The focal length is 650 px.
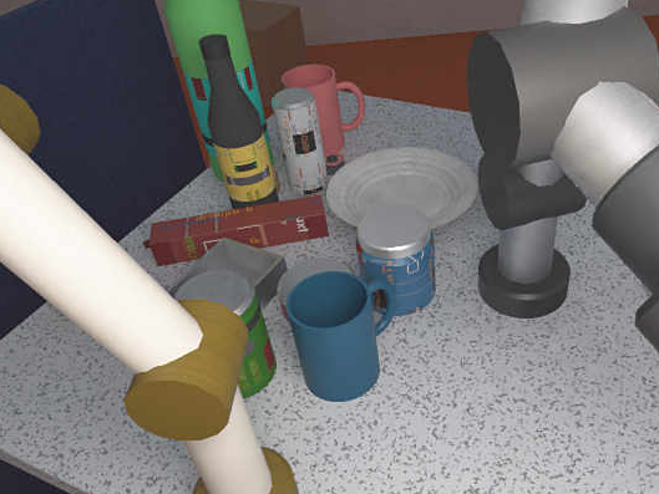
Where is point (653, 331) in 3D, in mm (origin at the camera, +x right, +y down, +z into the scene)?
(142, 37, 270)

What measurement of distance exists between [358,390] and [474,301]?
0.170m

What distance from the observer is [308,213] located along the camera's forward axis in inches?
31.07

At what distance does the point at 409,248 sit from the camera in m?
0.626

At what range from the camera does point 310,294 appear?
0.612 metres

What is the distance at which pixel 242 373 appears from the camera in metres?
0.604

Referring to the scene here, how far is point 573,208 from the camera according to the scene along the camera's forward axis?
0.588 metres

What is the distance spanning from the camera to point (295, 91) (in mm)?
823

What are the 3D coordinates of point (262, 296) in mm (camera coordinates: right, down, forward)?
(-72, 55, 716)

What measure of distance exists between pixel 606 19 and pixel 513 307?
14.59 inches

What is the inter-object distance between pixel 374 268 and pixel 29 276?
0.354 m

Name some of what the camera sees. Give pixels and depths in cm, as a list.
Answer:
- box [239, 229]: 78.5 cm
- jar [398, 256]: 63.0 cm
- bottle [236, 130]: 75.6 cm
- can [300, 141]: 82.4 cm

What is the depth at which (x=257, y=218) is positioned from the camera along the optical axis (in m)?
0.795

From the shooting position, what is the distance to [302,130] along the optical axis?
81.5cm

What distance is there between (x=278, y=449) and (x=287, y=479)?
0.065 m
